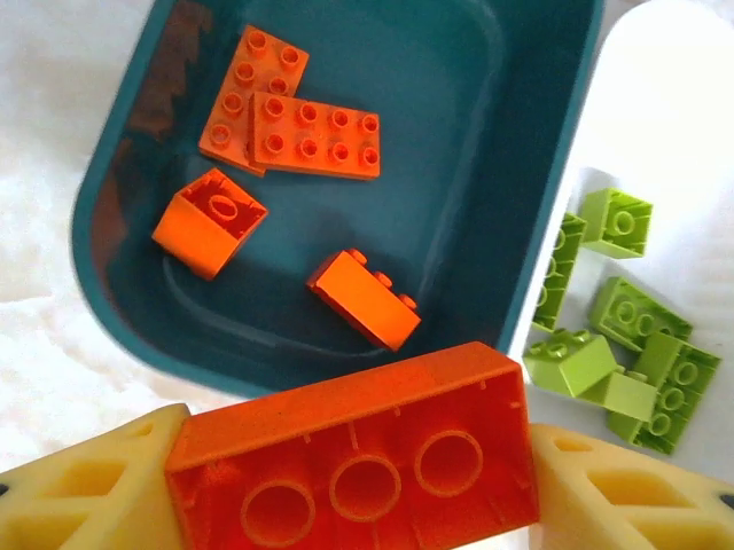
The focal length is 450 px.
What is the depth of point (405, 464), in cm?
8.2
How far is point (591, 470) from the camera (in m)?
0.070
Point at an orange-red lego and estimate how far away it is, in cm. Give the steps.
Pixel: (401, 455)
Edge pixels: (179, 518), (528, 427)
Size in pixels = sqrt((528 - 179)^2 + (518 - 427)^2) = 361 px
Physical size: about 6.2 cm
Distance = focal length * physical size / size in pixels = 450 * 6.2 / 361 = 7.7 cm
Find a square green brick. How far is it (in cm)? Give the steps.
Pixel: (617, 218)
Edge pixels: (581, 216), (648, 230)
Size in pixels = sqrt((648 - 581)^2 + (230 - 216)^2) = 68 px
Physical size: about 3.7 cm
Distance = focal length * physical size / size in pixels = 450 * 3.7 / 68 = 24.5 cm
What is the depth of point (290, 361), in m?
0.209
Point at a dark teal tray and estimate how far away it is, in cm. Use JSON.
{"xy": [475, 83], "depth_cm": 25.0}
